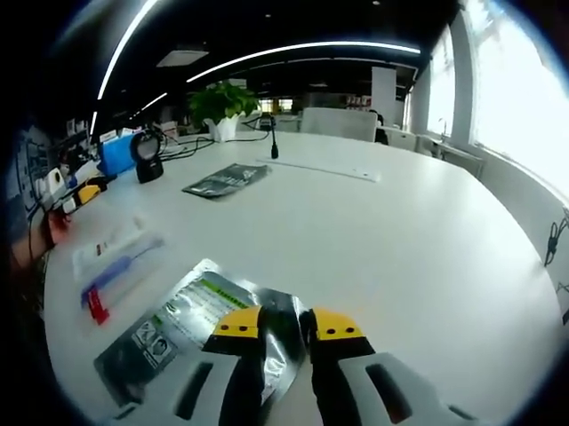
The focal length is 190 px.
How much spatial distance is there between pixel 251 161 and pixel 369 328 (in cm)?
44.3

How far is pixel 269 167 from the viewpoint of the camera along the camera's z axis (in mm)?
404

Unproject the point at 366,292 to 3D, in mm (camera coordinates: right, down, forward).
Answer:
(58, 60, 139)

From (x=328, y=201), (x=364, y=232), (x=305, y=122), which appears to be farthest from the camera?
(x=305, y=122)

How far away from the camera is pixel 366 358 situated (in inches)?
2.14

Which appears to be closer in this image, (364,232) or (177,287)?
(177,287)

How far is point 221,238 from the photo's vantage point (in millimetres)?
195

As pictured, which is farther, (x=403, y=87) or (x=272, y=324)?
(x=403, y=87)

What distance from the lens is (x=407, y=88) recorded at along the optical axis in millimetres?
3815

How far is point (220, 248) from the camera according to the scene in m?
0.181

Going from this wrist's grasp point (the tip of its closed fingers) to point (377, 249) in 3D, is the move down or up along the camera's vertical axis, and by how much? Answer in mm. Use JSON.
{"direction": "up", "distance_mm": 24}

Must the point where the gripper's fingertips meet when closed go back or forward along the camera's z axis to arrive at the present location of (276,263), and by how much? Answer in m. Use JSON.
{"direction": "forward", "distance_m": 0.040}

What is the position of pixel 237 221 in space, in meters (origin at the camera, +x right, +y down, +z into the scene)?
(-0.071, 0.003, 0.224)

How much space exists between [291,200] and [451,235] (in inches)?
9.47

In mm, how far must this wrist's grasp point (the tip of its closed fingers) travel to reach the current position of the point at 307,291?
13

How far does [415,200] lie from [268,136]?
74.8 cm

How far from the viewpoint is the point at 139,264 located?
0.141 meters

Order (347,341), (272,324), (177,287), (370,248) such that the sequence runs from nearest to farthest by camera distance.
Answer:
(347,341), (272,324), (177,287), (370,248)

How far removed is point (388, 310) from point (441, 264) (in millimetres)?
94

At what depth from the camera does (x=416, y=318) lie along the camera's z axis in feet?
0.366

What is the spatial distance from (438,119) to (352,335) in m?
3.527

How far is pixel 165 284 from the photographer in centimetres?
13.3

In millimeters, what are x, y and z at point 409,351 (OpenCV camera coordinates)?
(80, 93, 90)

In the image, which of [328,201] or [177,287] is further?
[328,201]

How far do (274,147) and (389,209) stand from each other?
31.7 cm

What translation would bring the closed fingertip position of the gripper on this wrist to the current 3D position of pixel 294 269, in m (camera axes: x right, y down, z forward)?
(-0.012, -0.011, 0.034)

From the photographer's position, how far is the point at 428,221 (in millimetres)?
226
